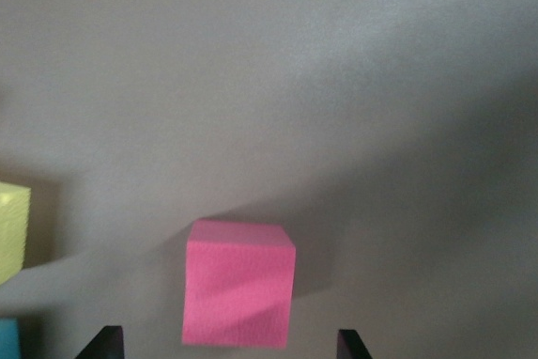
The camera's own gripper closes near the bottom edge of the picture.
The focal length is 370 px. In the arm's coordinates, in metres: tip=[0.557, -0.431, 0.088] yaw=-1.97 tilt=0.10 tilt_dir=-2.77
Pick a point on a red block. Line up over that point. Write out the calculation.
Red block: pixel (238, 283)
Where the gripper would land: (230, 311)
Error right in the picture ≈ 0.005 m
Error up in the picture ≈ 0.016 m
Picture right, in the arm's axes = (cos(yaw), sin(yaw)) = (cos(-1.97), sin(-1.97)) = (-0.389, -0.921)
Picture up, in the arm's axes = (-sin(yaw), cos(yaw)) = (0.921, -0.389)
Move = error right * picture right + error up * picture up = 0.005 * (-0.389, -0.921) + 0.016 * (0.921, -0.389) = (0.013, -0.011) m
Goal = tip + move = (0.557, -0.431) + (0.013, -0.011) = (0.570, -0.442) m
Length of the move = sqrt(0.013^2 + (-0.011)^2) = 0.017 m
Lined up already (within 0.02 m)? 0.017 < 0.02, so yes
